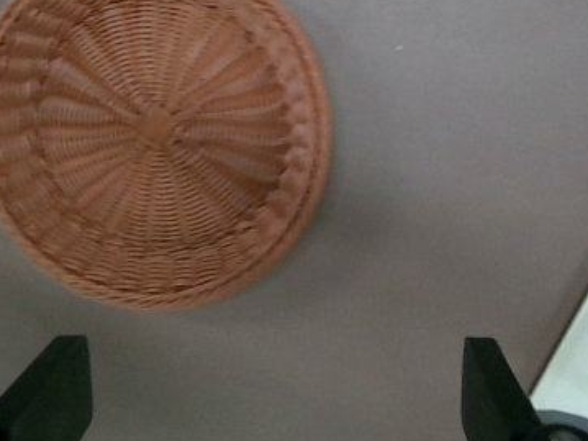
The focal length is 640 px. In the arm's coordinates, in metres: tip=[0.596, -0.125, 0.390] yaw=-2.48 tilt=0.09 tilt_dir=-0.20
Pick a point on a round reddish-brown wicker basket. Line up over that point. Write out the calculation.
Round reddish-brown wicker basket: at (148, 123)
Going straight down, the gripper lands at: (338, 159)
Offset right in the picture ≈ -0.161 m
Offset up in the picture ≈ 0.032 m
Picture right, in the arm's axes = (cos(yaw), sin(yaw)) = (cos(-2.48), sin(-2.48)) = (-0.789, -0.614)
Picture up, in the arm's axes = (-sin(yaw), cos(yaw)) = (0.614, -0.789)
Move = offset right · picture right + offset up · picture up = -0.161 · (-0.789, -0.614) + 0.032 · (0.614, -0.789) = (0.147, 0.074) m
New position = tip + move = (0.596, -0.125) + (0.147, 0.074) = (0.743, -0.051) m
Length of the move = √(0.147² + 0.074²) = 0.165 m
Lined up before moving (within 0.02 m)? 0.165 ≥ 0.02, so no
